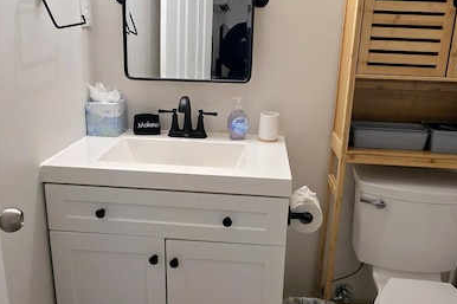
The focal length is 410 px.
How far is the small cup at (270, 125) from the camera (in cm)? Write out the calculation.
Opposite edges: (268, 111), (268, 142)
Actual size: about 12.7 cm
Apparent size = 142 - 111 = 31 px
Distance from the camera = focal length * actual size / apparent size = 410 * 12.7 / 31 = 168.0 cm
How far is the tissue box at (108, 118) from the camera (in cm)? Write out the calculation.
Opposite edges: (84, 118), (127, 118)
Actual size: about 17.6 cm
Apparent size = 127 - 84 = 43 px
Distance from the camera = focal length * actual size / apparent size = 410 * 17.6 / 43 = 167.8 cm
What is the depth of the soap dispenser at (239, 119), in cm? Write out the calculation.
Opposite edges: (237, 98), (237, 140)
Actual size: about 17.7 cm
Apparent size = 140 - 98 = 42 px
Distance from the camera = focal length * actual size / apparent size = 410 * 17.7 / 42 = 172.8 cm
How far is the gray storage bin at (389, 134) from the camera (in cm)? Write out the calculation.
Opposite edges: (350, 135), (428, 137)
Actual size: about 29.1 cm
Apparent size = sqrt((428 - 350)^2 + (137 - 135)^2) = 78 px
Distance from the camera = focal length * actual size / apparent size = 410 * 29.1 / 78 = 153.0 cm
